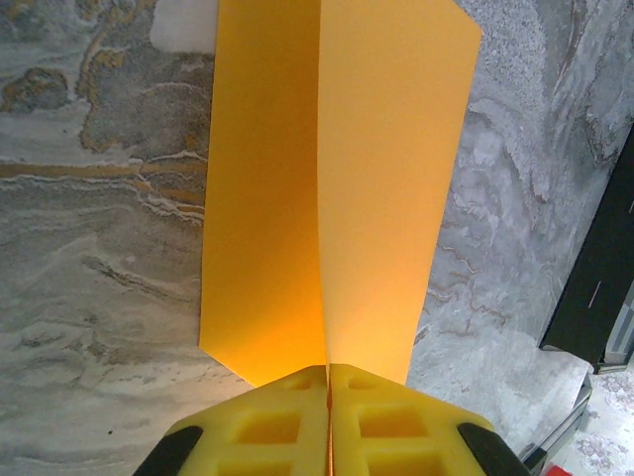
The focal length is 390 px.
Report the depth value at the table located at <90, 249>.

7.8 cm

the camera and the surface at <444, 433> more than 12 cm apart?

no

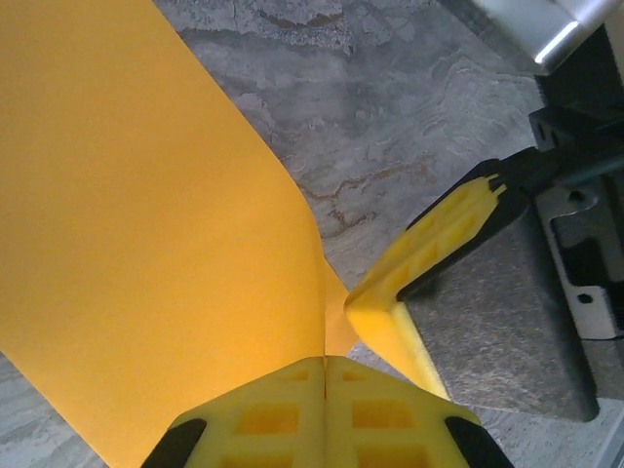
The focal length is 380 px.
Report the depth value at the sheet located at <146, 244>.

13.0 cm

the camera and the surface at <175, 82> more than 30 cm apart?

no

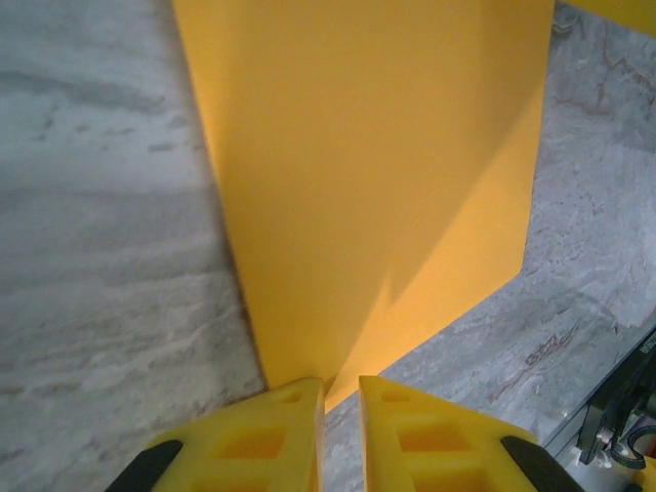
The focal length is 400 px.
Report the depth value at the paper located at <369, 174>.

8.3 cm

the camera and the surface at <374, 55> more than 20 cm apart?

no

